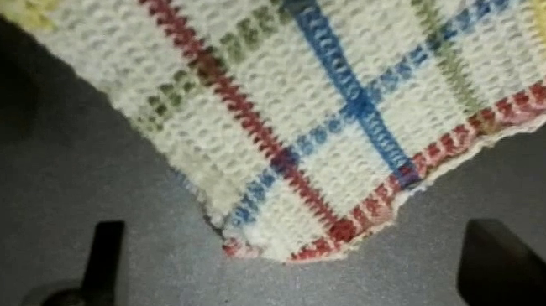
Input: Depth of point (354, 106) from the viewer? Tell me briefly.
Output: Around 191 millimetres.
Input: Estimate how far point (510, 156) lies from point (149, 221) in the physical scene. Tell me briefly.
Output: I'd say 139 millimetres.
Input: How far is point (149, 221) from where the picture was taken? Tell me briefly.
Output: That's 187 millimetres.
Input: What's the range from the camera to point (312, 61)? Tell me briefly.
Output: 176 millimetres from the camera.
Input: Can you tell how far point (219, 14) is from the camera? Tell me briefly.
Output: The camera is 156 millimetres from point (219, 14).
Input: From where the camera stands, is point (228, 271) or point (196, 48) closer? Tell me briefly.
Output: Point (196, 48) is nearer the lens.
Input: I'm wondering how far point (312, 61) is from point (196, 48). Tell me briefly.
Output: They're about 35 millimetres apart.
